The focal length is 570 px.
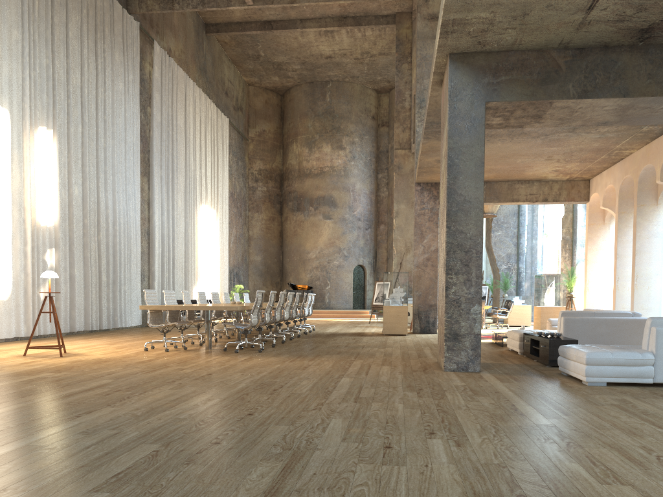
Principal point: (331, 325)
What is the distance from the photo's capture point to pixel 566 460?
3.17 m

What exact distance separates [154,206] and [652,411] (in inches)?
618

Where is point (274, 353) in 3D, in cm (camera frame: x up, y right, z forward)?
(-45, -92, 915)

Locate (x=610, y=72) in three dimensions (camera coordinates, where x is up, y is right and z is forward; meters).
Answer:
(2.96, 3.26, 6.65)

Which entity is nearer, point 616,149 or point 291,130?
point 616,149

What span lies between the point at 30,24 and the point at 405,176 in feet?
43.6

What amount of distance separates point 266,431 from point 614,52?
20.0 ft

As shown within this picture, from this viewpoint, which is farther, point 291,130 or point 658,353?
point 291,130

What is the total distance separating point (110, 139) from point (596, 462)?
14.7m

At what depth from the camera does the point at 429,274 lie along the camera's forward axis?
47.8 feet

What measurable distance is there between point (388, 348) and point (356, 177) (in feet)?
65.0

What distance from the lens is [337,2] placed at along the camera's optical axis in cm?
1517

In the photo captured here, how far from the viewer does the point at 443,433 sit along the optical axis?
12.4 feet

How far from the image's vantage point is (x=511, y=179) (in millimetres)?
14021

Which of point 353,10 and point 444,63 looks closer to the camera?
point 444,63

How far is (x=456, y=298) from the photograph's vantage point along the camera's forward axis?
697 cm

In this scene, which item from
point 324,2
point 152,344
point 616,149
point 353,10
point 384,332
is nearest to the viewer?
point 152,344

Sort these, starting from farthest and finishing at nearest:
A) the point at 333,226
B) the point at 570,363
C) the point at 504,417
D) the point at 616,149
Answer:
1. the point at 333,226
2. the point at 616,149
3. the point at 570,363
4. the point at 504,417

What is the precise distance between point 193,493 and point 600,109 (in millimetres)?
6904

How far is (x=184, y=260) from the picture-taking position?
1980 cm

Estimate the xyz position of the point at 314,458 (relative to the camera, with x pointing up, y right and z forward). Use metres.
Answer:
(-0.74, -0.09, 3.17)

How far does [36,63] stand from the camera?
38.2 feet

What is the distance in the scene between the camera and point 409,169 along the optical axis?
21315 millimetres
